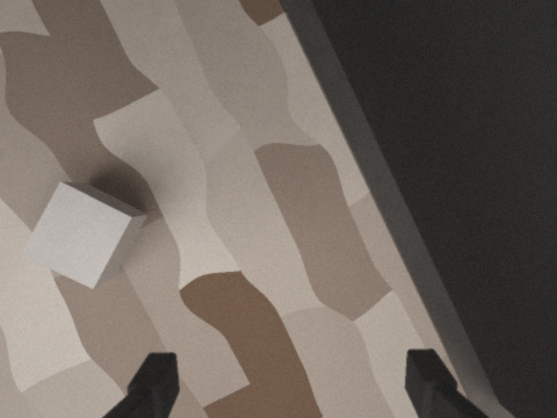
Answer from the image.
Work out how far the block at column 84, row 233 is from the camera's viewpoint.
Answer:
0.208m.
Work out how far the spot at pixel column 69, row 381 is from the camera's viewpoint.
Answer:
0.242m.
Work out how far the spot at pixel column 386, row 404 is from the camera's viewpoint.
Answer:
0.260m.
